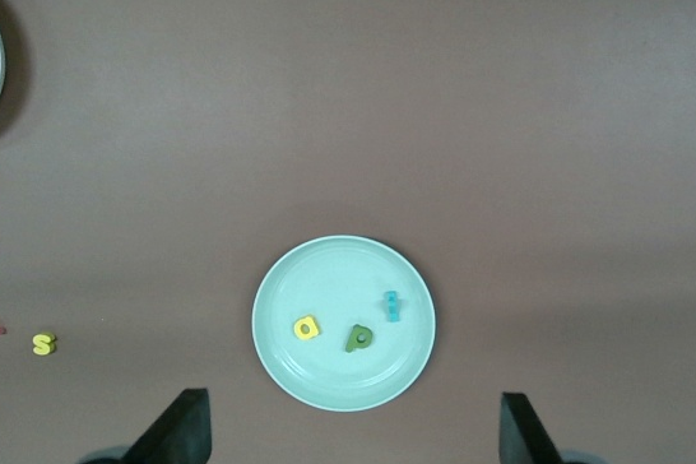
How far apart are the fingertips and the green plate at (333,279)? Answer in a sentence.
From the end effector fingertips to the green plate it is 15.2 inches.

